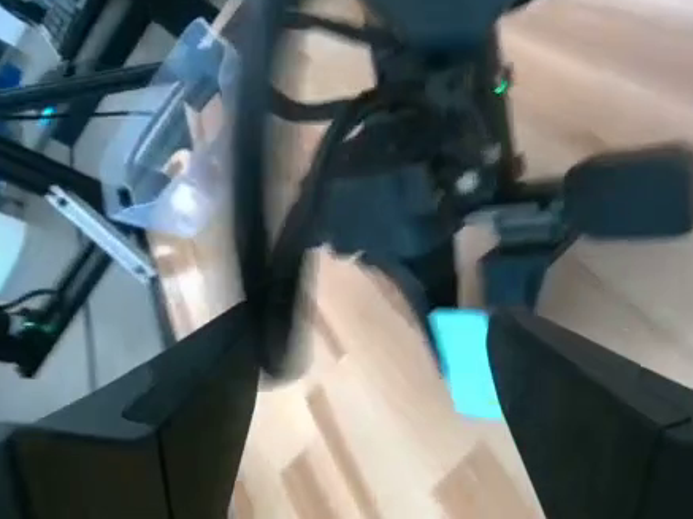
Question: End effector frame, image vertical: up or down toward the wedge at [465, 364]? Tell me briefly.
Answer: Down, in its own frame.

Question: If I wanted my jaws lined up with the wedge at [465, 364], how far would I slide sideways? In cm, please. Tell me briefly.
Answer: Should be 5.7 cm to the right.

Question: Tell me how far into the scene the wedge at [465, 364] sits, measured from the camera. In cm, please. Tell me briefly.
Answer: About 25.6 cm from the camera.

